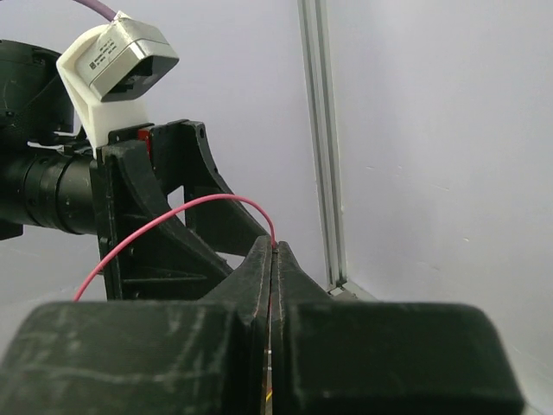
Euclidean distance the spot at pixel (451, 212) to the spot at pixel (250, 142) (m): 0.29
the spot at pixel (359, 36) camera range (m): 0.45
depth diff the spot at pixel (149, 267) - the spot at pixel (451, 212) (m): -0.22
